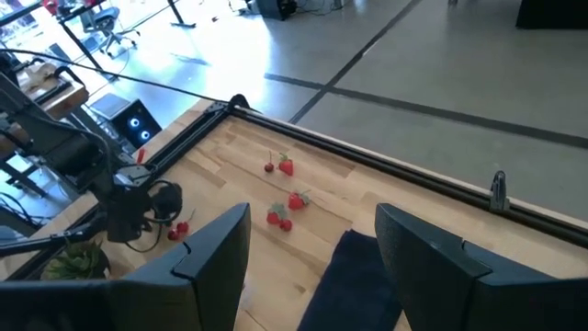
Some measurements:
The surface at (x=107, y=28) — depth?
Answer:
Around 4.48 m.
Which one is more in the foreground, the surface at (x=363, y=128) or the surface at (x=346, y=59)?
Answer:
The surface at (x=363, y=128).
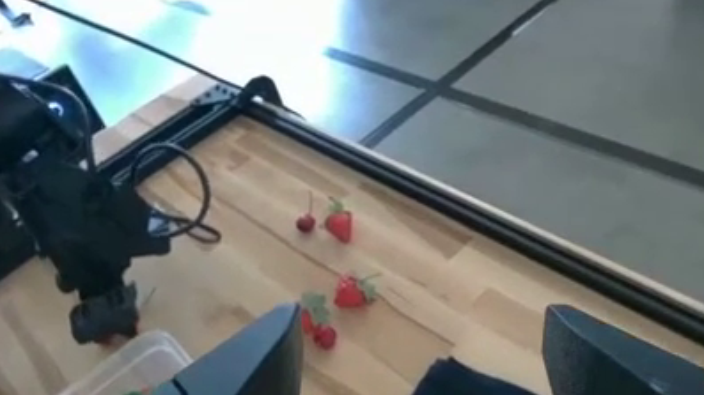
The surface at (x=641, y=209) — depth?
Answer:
Around 1.73 m.
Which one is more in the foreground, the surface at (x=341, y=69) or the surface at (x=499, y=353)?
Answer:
The surface at (x=499, y=353).
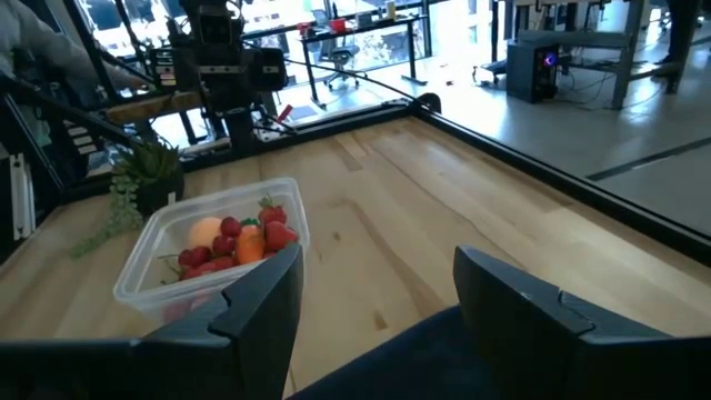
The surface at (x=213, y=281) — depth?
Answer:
Around 0.30 m.
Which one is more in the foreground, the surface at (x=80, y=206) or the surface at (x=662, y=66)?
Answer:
The surface at (x=80, y=206).
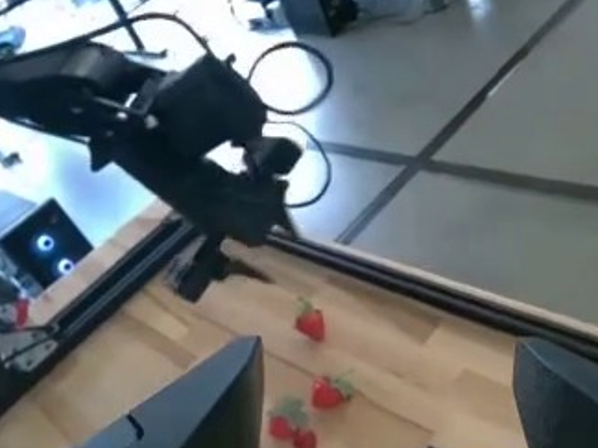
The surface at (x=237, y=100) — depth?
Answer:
Around 0.49 m.
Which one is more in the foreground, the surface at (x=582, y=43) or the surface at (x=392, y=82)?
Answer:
The surface at (x=582, y=43).
